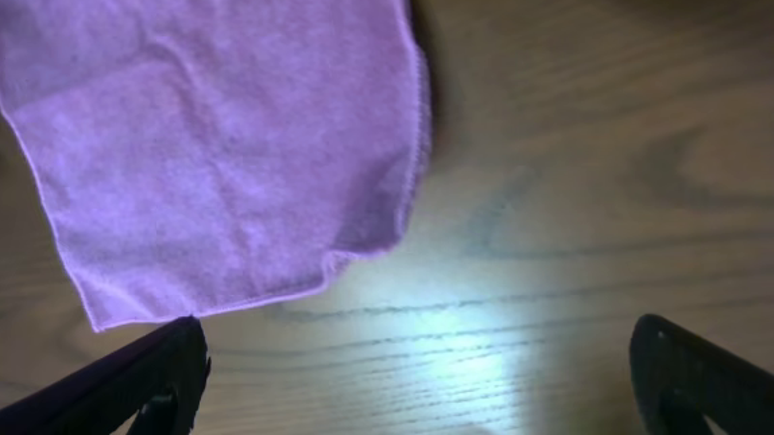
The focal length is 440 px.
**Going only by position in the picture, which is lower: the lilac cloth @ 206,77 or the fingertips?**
The fingertips.

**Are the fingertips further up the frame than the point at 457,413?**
Yes.

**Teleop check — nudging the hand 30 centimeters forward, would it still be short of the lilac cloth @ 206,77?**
No.

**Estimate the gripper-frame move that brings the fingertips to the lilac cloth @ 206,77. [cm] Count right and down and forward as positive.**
(-12.3, -2.5, 19.2)

